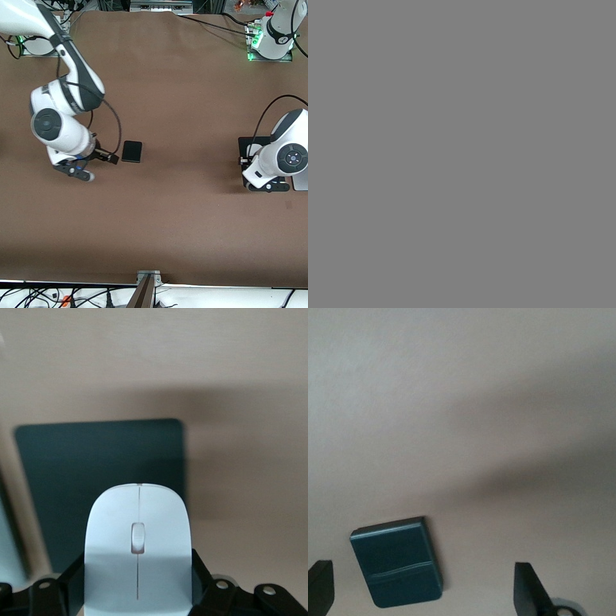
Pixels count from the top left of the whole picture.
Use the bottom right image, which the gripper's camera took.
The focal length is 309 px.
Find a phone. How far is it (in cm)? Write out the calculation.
Location: (397, 562)
Opposite edges: (385, 523), (409, 603)
Size in the image = √((409 − 385)² + (603 − 523)²) = 84 px
Real size ≈ 8.4 cm
Distance from the camera = focal length × real size ÷ size in the image = 309 × 8.4 ÷ 84 = 30.9 cm
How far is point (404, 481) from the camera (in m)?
0.285
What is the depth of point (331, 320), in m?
0.254
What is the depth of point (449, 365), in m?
0.255
